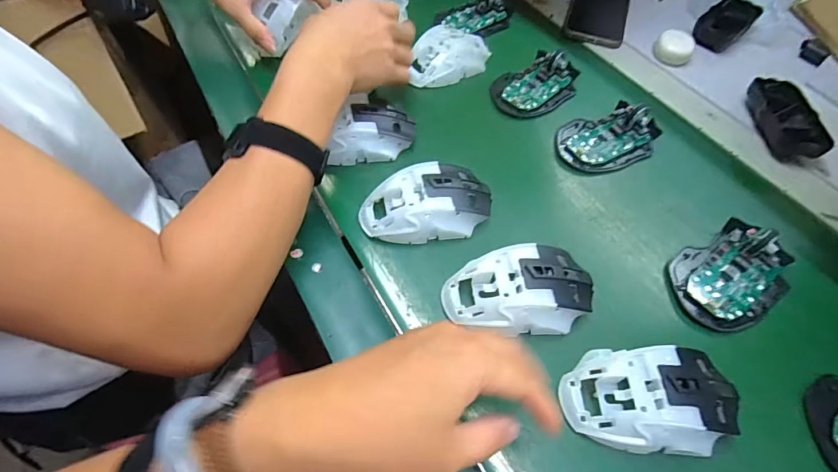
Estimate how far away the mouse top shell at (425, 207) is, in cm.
35.9
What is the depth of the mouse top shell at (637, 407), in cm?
27.4
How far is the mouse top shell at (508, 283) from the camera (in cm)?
31.4
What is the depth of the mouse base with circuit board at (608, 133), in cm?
42.7
